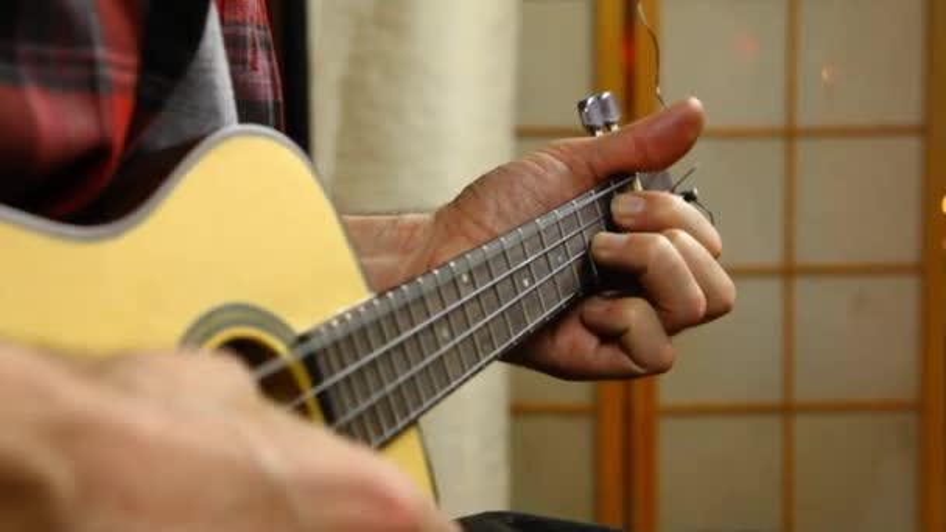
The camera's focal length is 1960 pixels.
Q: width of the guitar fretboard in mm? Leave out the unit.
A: 48
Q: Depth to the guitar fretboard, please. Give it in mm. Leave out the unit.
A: 872
